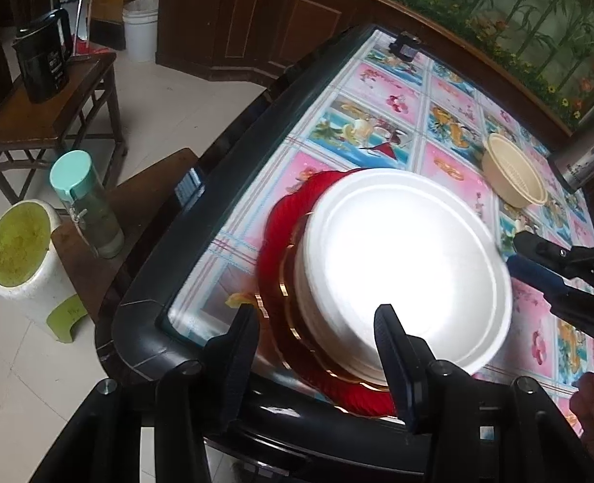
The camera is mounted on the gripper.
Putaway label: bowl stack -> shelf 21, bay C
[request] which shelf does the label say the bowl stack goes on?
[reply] Shelf 21
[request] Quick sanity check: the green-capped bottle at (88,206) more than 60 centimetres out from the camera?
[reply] No
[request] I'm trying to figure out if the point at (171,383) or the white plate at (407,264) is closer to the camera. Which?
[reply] The point at (171,383)
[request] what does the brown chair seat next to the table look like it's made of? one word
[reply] Wood
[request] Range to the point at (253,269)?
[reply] 22.7 centimetres
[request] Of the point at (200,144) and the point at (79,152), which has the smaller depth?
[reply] The point at (79,152)
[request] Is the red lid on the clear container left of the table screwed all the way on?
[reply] The lid on that clear container is teal, not red.
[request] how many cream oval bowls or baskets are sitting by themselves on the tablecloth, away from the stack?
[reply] Just one
